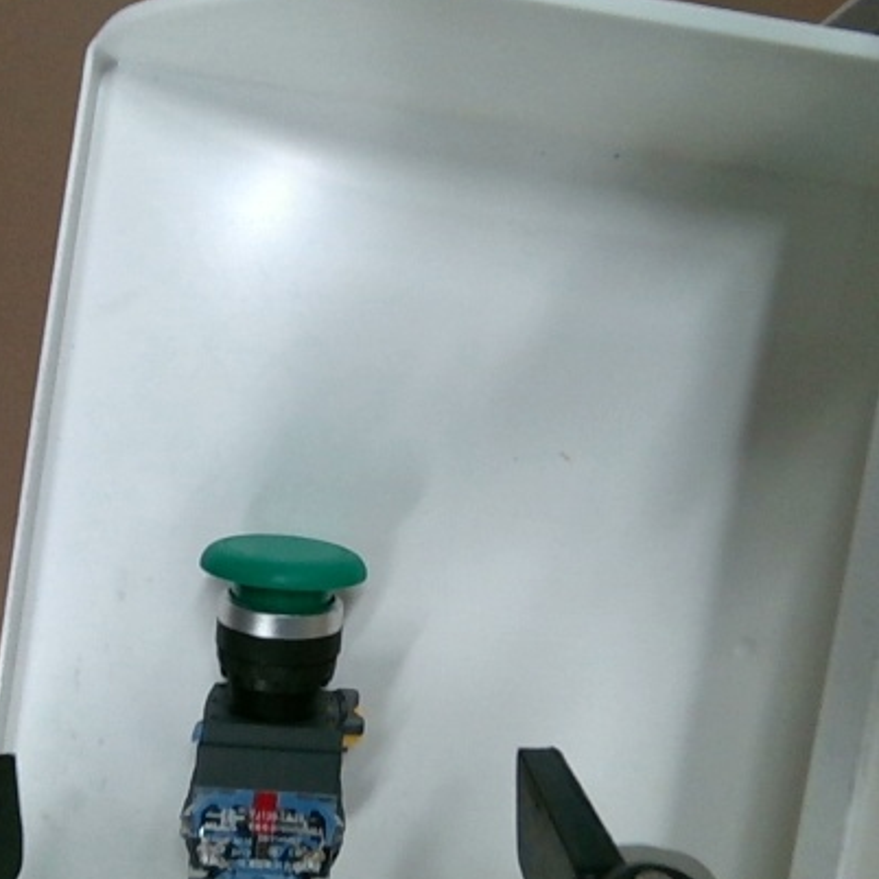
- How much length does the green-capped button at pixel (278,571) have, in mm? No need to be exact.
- 34 mm
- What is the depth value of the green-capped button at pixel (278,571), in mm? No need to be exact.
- 181 mm
